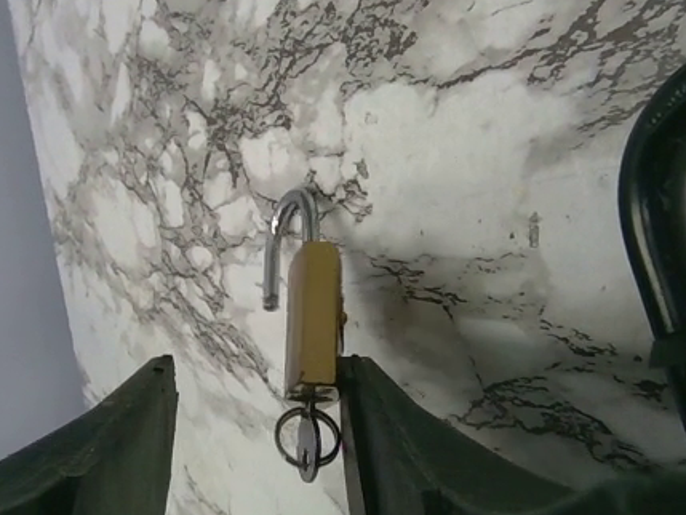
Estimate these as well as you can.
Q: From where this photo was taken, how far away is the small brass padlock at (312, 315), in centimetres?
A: 14.7 centimeters, roughly.
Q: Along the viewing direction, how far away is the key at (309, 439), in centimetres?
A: Approximately 14.8 centimeters.
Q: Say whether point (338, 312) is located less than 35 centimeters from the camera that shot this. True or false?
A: true
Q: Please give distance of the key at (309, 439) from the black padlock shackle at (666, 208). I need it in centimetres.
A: I get 9.1 centimeters.
